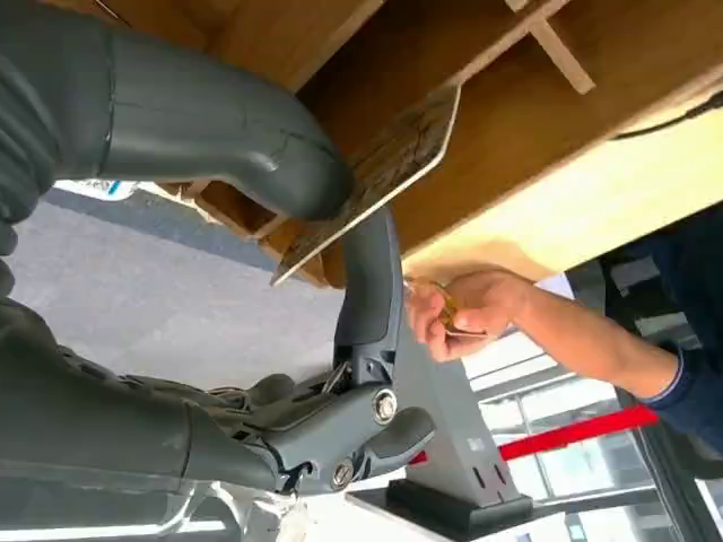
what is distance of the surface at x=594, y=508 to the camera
about 335.8 cm
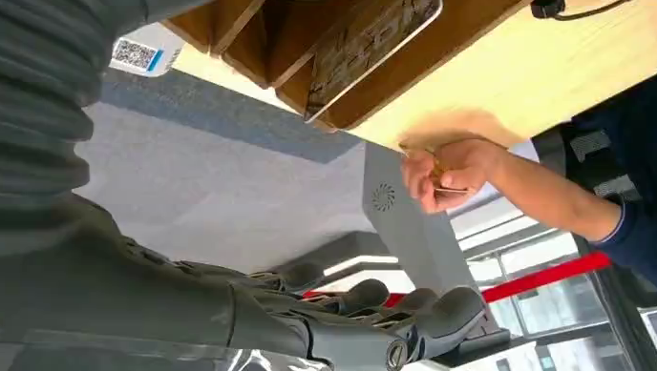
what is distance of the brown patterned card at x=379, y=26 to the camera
about 11.8 cm
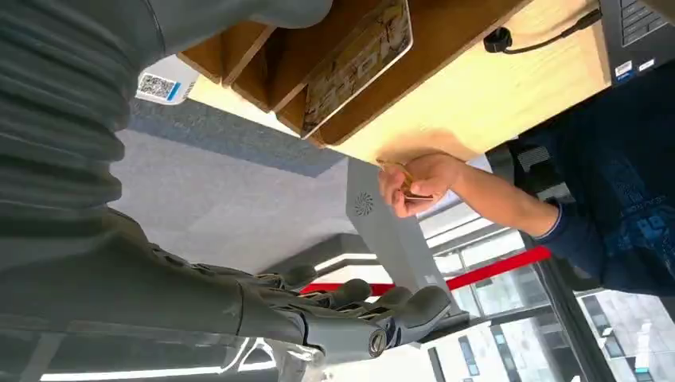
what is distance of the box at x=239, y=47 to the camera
about 15.2 cm
